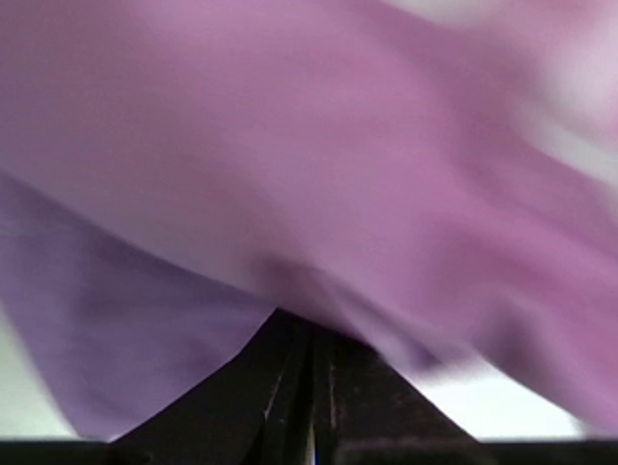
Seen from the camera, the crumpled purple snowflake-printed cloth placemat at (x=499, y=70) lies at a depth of 13 cm.
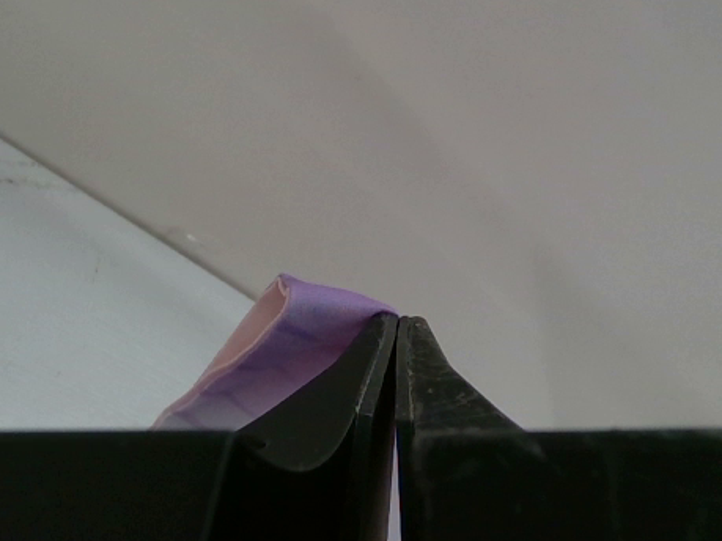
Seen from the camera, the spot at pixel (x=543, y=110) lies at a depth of 44 cm.
